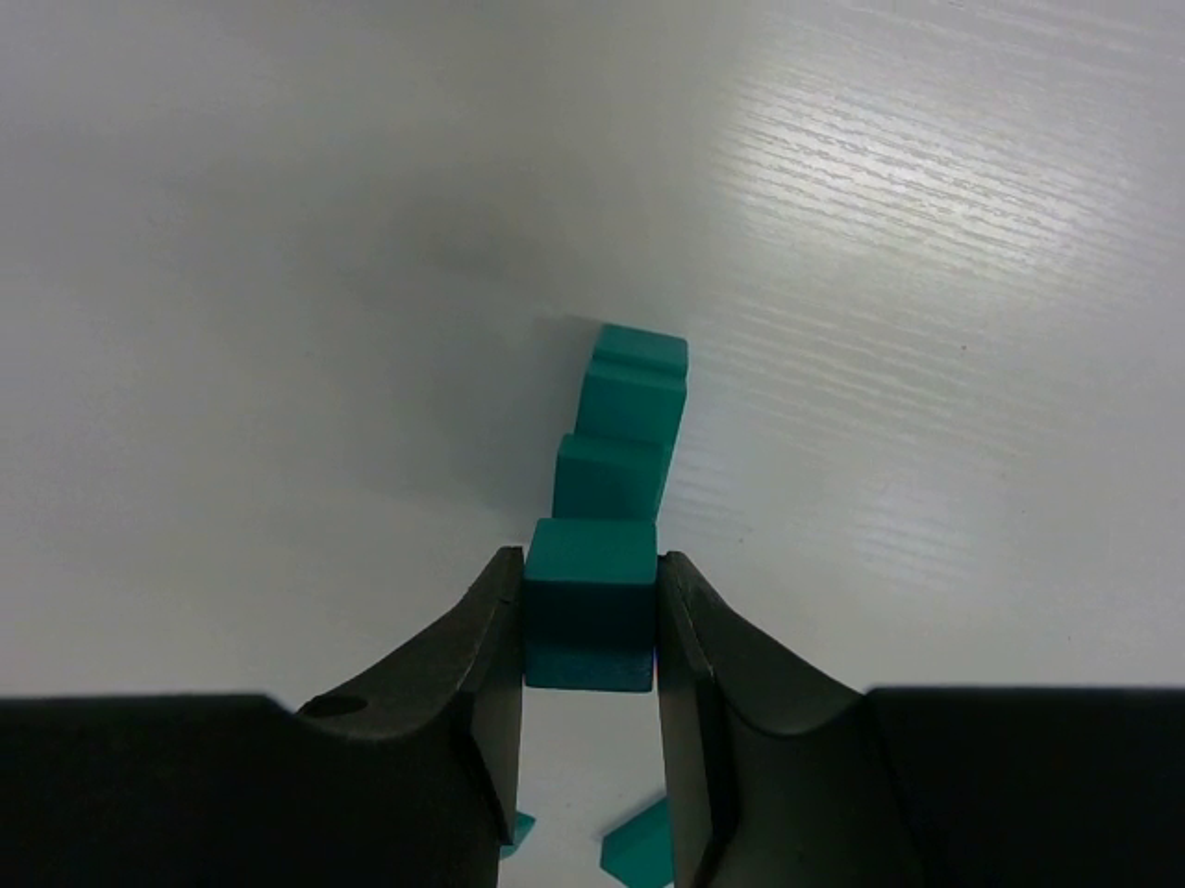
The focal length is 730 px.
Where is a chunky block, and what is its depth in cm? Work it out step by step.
Location: (626, 402)
Opposite edges: (582, 395), (681, 412)
Size in pixels = sqrt((681 - 582)^2 + (412 - 395)^2) = 100 px
Physical size: about 2.4 cm
Depth = focal length * physical size / size in pixels = 730 * 2.4 / 100 = 17.5 cm
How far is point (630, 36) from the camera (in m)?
0.175
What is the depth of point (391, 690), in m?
0.076
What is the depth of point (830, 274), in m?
0.195
